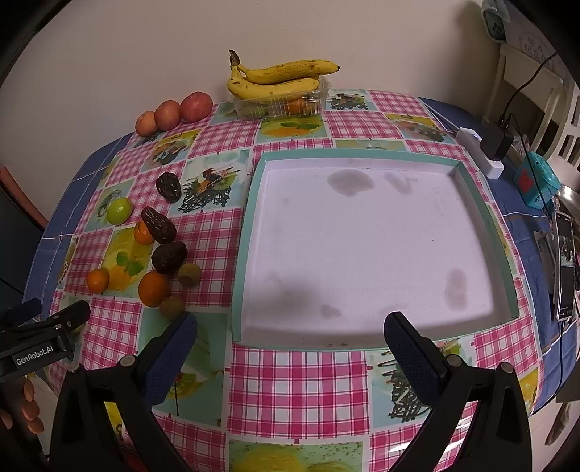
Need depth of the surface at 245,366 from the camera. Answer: About 17.7 cm.
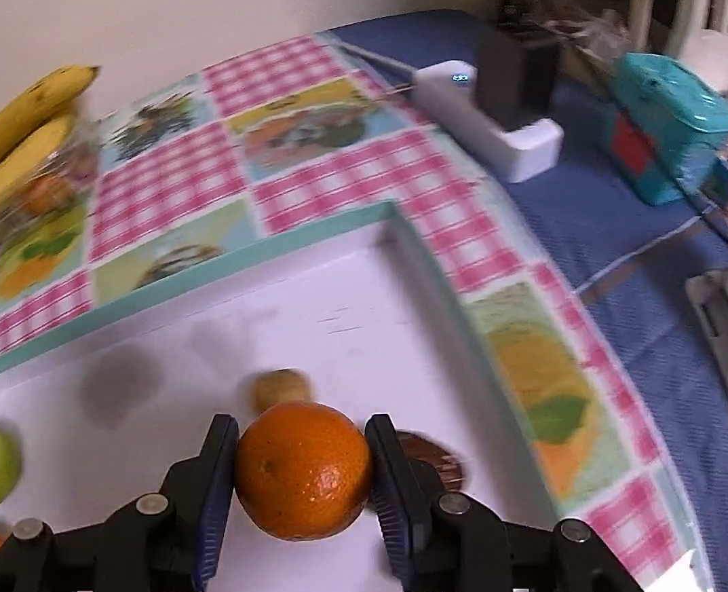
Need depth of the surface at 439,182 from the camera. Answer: About 24.3 cm.
